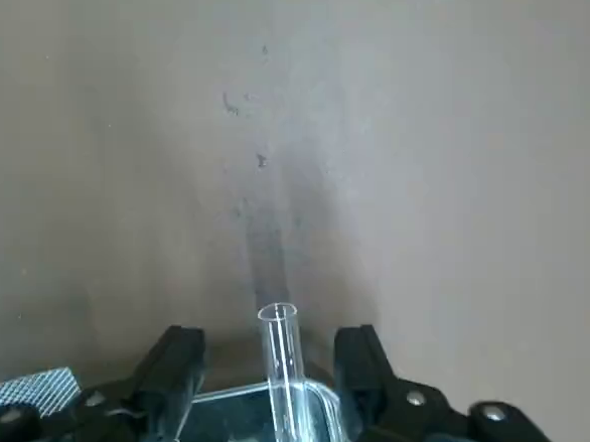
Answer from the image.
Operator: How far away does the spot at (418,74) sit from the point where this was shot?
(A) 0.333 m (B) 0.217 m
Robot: (B) 0.217 m
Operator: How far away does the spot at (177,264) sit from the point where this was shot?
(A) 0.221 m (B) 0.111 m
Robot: (A) 0.221 m
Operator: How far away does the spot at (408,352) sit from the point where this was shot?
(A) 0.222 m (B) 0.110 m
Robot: (A) 0.222 m
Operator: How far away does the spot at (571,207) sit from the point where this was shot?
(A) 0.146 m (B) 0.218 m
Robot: (B) 0.218 m
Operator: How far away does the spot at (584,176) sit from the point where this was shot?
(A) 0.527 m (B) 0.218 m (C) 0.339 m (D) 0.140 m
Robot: (B) 0.218 m
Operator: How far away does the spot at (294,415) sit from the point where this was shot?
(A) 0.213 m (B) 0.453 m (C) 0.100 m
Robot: (A) 0.213 m
